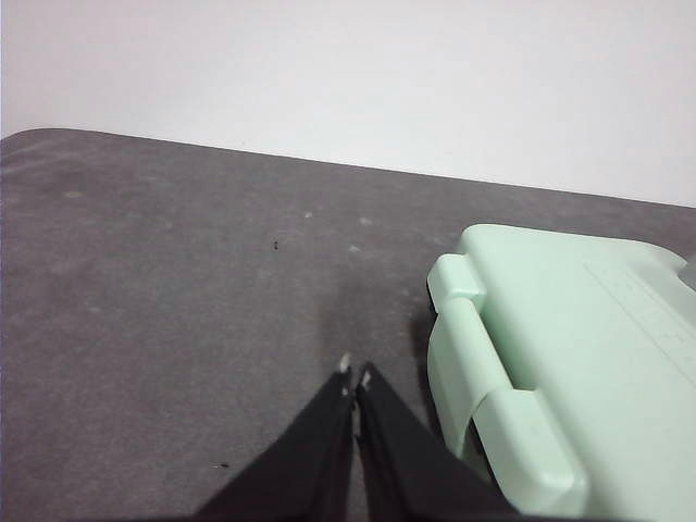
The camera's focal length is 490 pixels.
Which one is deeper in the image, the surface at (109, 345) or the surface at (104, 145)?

The surface at (104, 145)

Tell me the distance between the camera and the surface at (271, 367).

Around 318 millimetres

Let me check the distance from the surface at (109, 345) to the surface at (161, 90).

Around 443 millimetres

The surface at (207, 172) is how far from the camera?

Around 601 millimetres

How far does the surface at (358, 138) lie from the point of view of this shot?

Around 694 millimetres

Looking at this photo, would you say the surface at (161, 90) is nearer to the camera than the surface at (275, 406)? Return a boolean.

False

